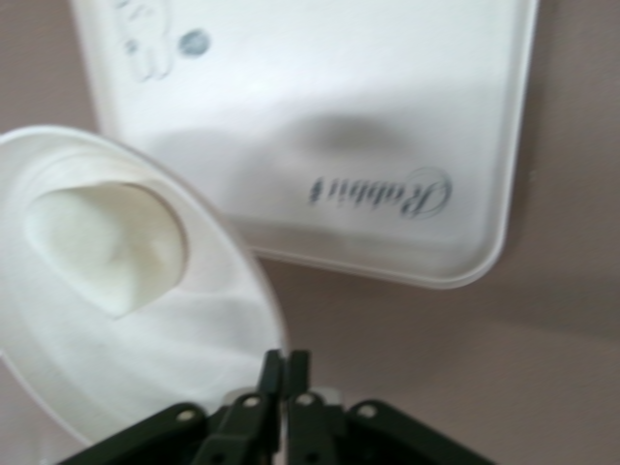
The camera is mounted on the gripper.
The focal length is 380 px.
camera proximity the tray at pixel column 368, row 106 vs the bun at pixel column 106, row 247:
the bun
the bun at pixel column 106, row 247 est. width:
0.061 m
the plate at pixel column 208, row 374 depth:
0.210 m
